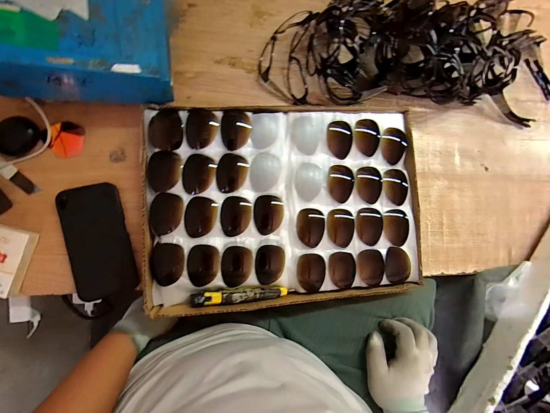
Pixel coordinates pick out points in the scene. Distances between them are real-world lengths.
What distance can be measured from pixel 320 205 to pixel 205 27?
0.360 metres

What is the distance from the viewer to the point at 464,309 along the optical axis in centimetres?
52.8

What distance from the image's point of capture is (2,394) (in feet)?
1.867

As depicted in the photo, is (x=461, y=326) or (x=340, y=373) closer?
(x=340, y=373)

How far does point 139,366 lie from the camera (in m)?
0.420

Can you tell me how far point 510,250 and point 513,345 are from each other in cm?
18.2

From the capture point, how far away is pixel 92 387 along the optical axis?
0.344 metres

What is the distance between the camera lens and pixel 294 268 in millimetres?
424

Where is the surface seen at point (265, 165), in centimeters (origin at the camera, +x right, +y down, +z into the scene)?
(-1.5, -6.3, 41.7)

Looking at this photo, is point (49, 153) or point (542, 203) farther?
point (542, 203)

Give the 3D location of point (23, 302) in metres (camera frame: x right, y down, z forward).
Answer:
(-0.412, 0.157, 0.439)

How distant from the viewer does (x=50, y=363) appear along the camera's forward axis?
0.669 meters

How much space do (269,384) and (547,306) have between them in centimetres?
48.8

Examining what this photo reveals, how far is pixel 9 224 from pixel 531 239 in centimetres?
92.7

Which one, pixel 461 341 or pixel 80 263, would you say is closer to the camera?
pixel 80 263

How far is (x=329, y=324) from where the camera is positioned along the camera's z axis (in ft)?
1.447

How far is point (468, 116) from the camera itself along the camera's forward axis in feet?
1.751

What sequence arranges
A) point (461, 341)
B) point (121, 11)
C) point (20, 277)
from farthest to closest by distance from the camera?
point (461, 341), point (20, 277), point (121, 11)

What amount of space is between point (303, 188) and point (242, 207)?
0.105 metres

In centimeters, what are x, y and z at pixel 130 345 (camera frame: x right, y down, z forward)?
(-21.3, 20.5, 39.5)

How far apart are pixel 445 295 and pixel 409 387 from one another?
0.272m

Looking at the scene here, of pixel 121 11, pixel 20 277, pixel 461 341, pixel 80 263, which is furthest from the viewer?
pixel 461 341

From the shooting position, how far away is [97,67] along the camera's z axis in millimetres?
315
